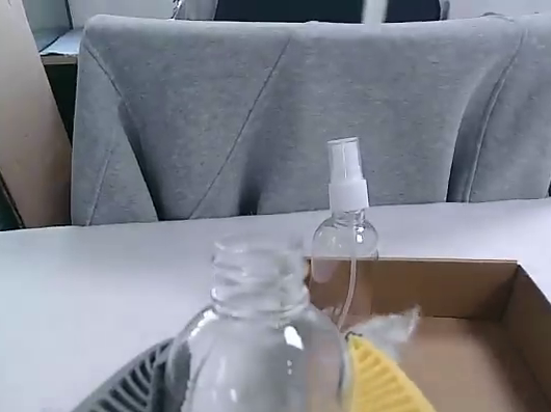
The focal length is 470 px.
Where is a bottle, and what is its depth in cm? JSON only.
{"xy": [346, 237], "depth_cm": 29.3}
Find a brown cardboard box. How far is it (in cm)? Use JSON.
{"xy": [487, 354], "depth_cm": 32.9}
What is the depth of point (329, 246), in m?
0.301
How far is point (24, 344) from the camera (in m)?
0.357
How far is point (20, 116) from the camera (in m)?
1.207
